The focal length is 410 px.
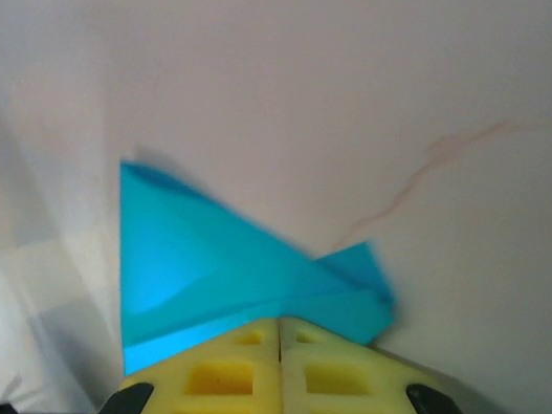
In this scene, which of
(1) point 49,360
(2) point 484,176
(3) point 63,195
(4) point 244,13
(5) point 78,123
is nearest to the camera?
(2) point 484,176

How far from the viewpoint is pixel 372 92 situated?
0.07m

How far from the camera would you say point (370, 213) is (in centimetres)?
7.6

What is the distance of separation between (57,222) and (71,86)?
68mm

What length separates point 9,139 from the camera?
200mm

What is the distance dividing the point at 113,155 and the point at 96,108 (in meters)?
0.02

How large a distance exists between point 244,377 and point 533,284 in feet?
0.16

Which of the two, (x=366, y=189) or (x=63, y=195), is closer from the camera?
(x=366, y=189)

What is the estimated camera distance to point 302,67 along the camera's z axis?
78 millimetres

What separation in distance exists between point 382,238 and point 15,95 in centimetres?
18.4

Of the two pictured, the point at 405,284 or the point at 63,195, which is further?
the point at 63,195

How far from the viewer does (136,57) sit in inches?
4.44

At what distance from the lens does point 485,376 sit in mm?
68

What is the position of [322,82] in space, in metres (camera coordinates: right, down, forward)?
(0.009, -0.023, 0.076)

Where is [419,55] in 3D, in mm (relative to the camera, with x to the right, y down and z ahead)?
(22, -24, 63)

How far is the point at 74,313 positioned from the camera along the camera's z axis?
0.632 ft

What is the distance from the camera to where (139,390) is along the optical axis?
0.207 ft

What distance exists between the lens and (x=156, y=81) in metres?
0.11

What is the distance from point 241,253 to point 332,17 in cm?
5.3

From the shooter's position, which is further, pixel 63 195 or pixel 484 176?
pixel 63 195

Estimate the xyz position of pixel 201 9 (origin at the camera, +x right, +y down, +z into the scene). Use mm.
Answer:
(-17, -45, 92)

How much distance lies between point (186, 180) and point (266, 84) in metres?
0.04

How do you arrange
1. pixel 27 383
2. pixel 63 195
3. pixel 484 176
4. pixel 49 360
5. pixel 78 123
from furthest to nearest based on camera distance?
pixel 27 383 > pixel 49 360 > pixel 63 195 > pixel 78 123 > pixel 484 176
